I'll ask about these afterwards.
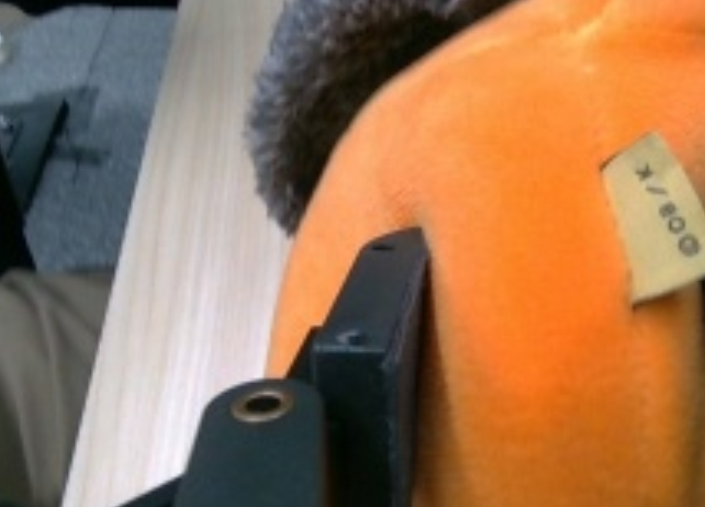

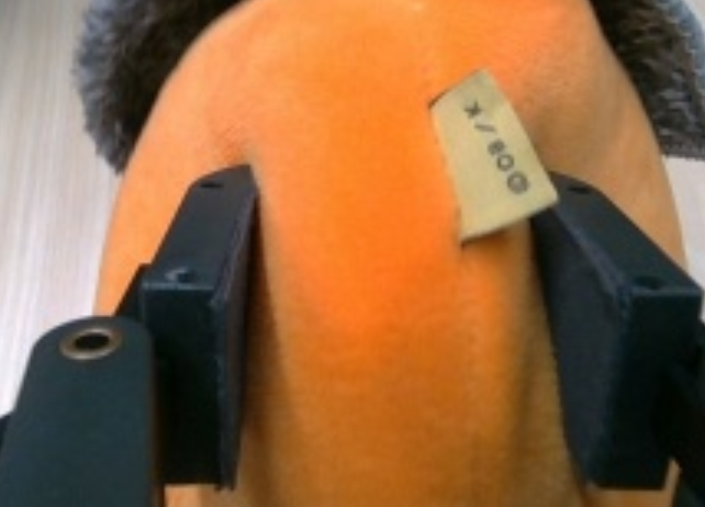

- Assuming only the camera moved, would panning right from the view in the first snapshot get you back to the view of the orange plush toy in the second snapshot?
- Yes
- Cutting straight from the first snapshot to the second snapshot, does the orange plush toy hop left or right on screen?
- Left
